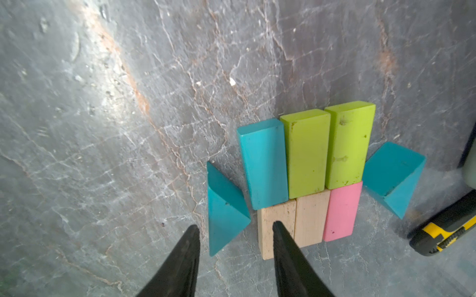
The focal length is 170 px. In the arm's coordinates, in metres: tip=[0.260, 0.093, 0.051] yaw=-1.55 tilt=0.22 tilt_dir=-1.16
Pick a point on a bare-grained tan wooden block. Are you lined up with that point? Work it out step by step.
Bare-grained tan wooden block: at (311, 218)
Where the gripper would land: (230, 220)
Error right in the image ~ 0.072 m
Error up in the image ~ -0.026 m
Image right, in the arm's axes = (cos(yaw), sin(yaw)) = (cos(-1.55), sin(-1.55)) = (0.021, -1.000)
Image up, in the arm's axes = (-sin(yaw), cos(yaw)) = (1.000, 0.021)
Move = error right * image right + error up * image up = 0.072 * (0.021, -1.000) + (-0.026) * (1.000, 0.021) = (-0.024, -0.073) m
Goal = tip + move = (0.260, 0.093) + (-0.024, -0.073) = (0.236, 0.020) m
Length of the move = sqrt((-0.024)**2 + (-0.073)**2) = 0.077 m
Lined up (within 0.02 m)? 0.077 >= 0.02, so no
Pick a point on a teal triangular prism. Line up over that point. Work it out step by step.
Teal triangular prism: at (224, 205)
Where the gripper would land: (230, 220)
Error right in the image ~ -0.005 m
Error up in the image ~ 0.012 m
Image right, in the arm's axes = (cos(yaw), sin(yaw)) = (cos(-1.55), sin(-1.55)) = (0.021, -1.000)
Image up, in the arm's axes = (-sin(yaw), cos(yaw)) = (1.000, 0.021)
Move = error right * image right + error up * image up = -0.005 * (0.021, -1.000) + 0.012 * (1.000, 0.021) = (0.012, 0.005) m
Goal = tip + move = (0.260, 0.093) + (0.012, 0.005) = (0.272, 0.098) m
Length of the move = sqrt(0.012**2 + 0.005**2) = 0.013 m
Lined up already (within 0.02 m)? 0.013 < 0.02, so yes
